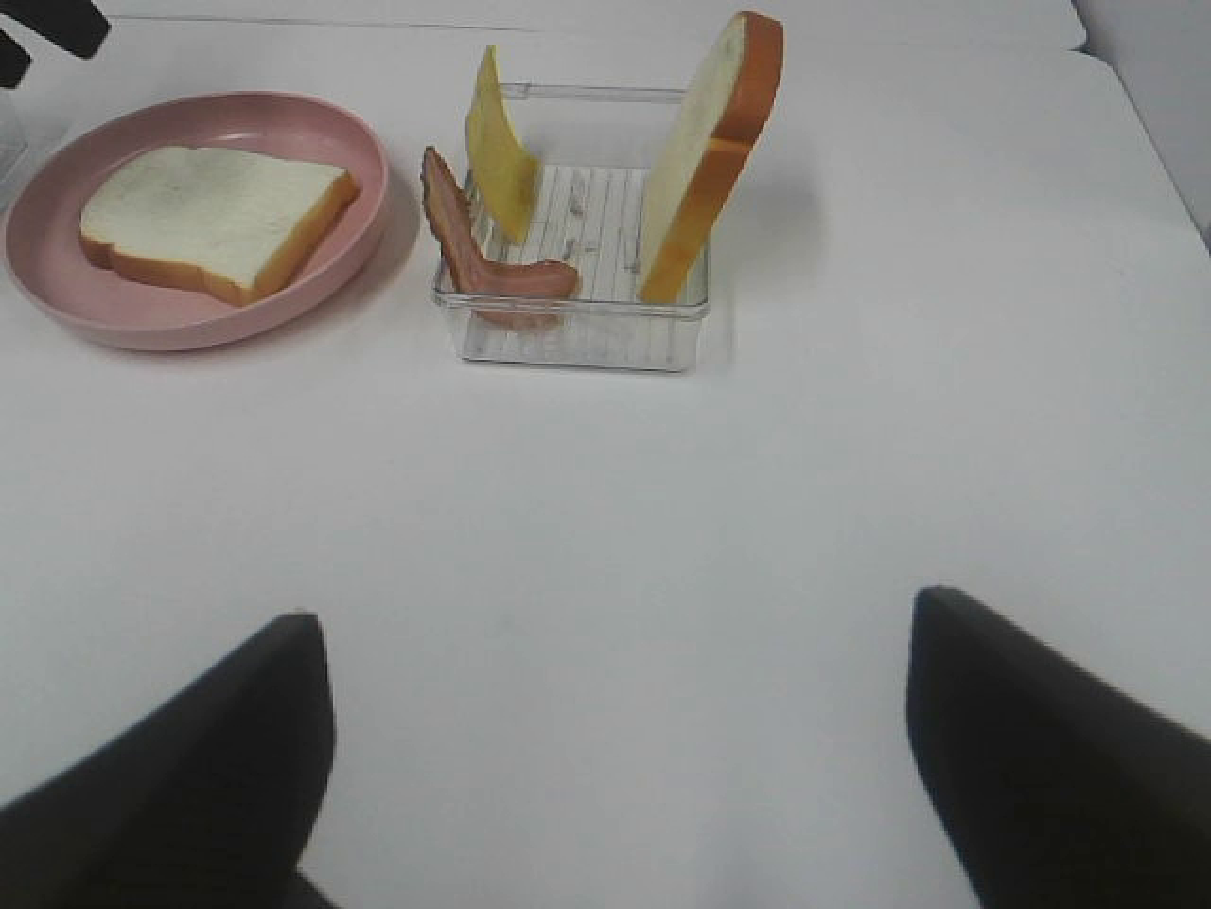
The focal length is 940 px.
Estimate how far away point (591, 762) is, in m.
0.35
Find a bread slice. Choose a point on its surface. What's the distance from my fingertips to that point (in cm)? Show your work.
Where the fingertips would meet: pixel (606, 664), depth ≈ 12.0 cm
Bread slice: pixel (224, 222), depth ≈ 51.6 cm
Ahead = object depth − fingertip depth = 51.6 − 12.0 = 39.6 cm
Right of the fingertips ≈ -20.7 cm
Down from the fingertips ≈ -13.8 cm
Total distance = √(ahead² + right² + down²) = √(39.6² + (-20.7)² + (-13.8)²) = 46.8 cm
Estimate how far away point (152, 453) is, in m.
0.45
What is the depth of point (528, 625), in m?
0.39
